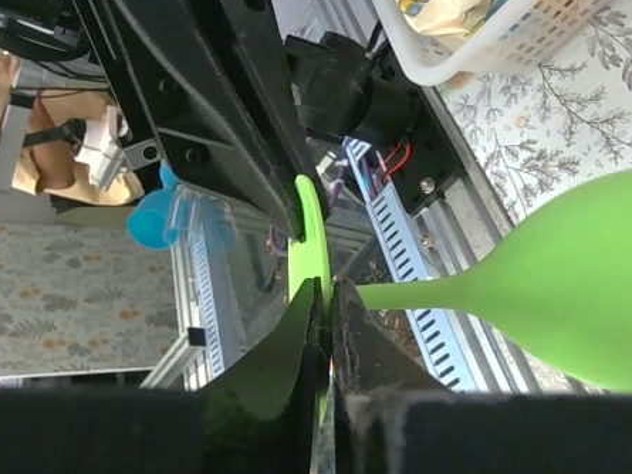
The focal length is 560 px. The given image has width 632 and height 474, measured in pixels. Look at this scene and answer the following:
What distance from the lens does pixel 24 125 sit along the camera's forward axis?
29.93 inches

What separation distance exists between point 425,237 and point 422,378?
16.94 inches

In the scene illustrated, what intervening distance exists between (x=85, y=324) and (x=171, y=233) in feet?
4.720

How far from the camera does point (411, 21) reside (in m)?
0.420

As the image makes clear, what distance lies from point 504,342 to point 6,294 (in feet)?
6.974

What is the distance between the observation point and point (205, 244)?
891 mm

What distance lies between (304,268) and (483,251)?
31.9cm

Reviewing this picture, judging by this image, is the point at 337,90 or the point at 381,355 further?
the point at 337,90

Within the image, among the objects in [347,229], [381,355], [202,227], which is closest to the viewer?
[381,355]

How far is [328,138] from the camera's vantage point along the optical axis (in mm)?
493

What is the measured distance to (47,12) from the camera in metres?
0.249

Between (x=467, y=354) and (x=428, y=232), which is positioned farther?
(x=428, y=232)

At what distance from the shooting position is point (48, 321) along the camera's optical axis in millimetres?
2096

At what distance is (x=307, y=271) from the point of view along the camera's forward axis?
6.35 inches

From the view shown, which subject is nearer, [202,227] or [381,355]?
[381,355]

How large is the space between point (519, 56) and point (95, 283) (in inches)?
85.58

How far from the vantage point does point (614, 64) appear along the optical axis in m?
0.384

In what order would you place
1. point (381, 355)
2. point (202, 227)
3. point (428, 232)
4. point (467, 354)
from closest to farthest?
point (381, 355)
point (467, 354)
point (428, 232)
point (202, 227)

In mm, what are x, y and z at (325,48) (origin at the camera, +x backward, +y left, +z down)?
(-450, -8, -155)

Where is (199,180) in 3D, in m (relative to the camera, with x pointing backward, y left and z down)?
(-0.216, 0.045, -0.022)

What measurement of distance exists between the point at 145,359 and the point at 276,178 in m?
2.138

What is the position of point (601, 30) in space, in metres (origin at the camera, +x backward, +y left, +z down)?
(-0.395, -0.211, -0.152)

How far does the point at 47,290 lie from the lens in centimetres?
217.8
